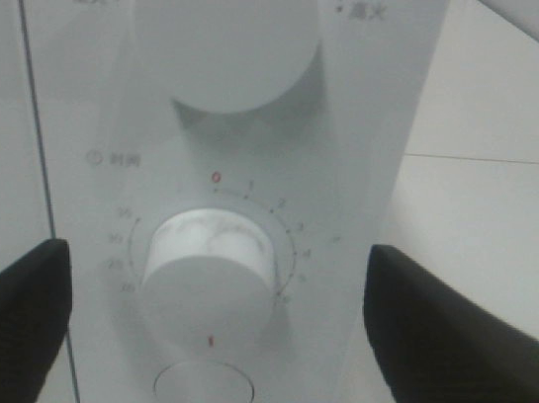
What's the left-right, up-down, front-back correction to get the jaws on the round button, in meters? Answer: left by 0.007 meters / down by 0.067 meters / forward by 0.032 meters
How far is the timer knob laterally from where the fingertips are, in meters? Answer: left by 0.004 meters
